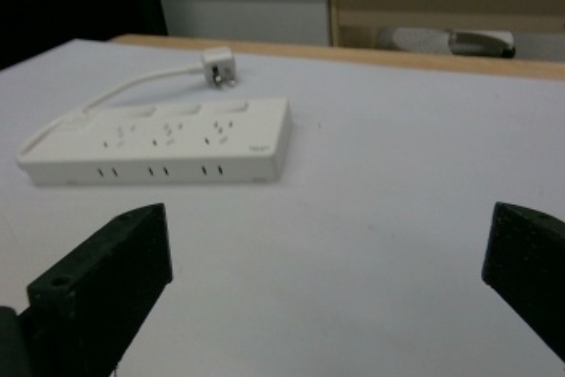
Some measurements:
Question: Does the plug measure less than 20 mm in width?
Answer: nope

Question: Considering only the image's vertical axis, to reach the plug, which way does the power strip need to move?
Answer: up

